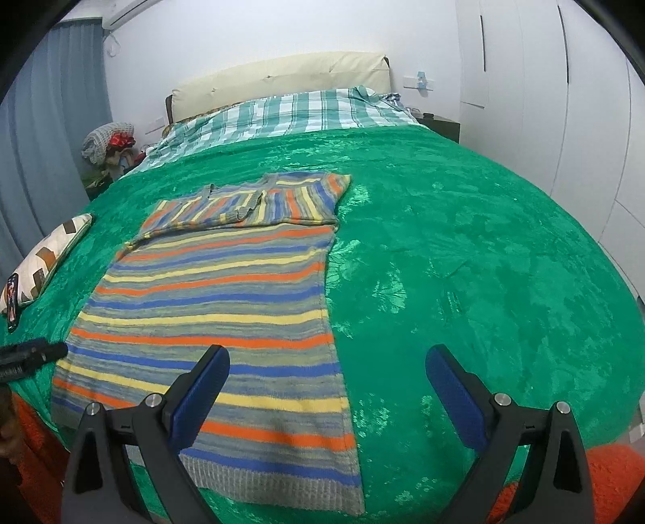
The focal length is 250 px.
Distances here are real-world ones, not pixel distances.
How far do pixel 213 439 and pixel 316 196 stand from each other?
36.2cm

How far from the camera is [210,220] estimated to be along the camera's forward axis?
0.357 m

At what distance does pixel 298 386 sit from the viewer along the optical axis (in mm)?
168

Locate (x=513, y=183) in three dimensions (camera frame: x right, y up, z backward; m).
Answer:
(0.401, 0.200, -0.392)

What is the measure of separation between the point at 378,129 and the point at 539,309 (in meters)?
0.897

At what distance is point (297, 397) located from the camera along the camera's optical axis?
0.162m

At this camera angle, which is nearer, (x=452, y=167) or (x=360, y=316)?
(x=360, y=316)

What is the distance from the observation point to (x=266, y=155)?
657mm

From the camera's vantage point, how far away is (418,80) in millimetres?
1394

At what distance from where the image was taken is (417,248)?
0.281m

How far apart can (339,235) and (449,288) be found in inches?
5.91

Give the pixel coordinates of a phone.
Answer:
(12, 302)

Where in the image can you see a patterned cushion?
[48, 258]

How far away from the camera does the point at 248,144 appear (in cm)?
84.8

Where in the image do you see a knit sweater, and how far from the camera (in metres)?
(226,302), 0.238 metres

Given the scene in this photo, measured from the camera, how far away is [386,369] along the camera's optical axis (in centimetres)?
17.6

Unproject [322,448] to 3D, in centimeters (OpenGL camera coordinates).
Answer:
(-0.2, -11.5, -13.8)

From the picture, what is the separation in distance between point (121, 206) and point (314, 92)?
131.9 centimetres

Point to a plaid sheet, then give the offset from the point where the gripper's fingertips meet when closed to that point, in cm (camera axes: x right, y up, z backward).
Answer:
(282, 117), offset (-25.1, 96.1, -108.5)

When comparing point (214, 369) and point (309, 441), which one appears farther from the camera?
point (309, 441)

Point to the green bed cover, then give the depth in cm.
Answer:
[464,262], 25.3 cm
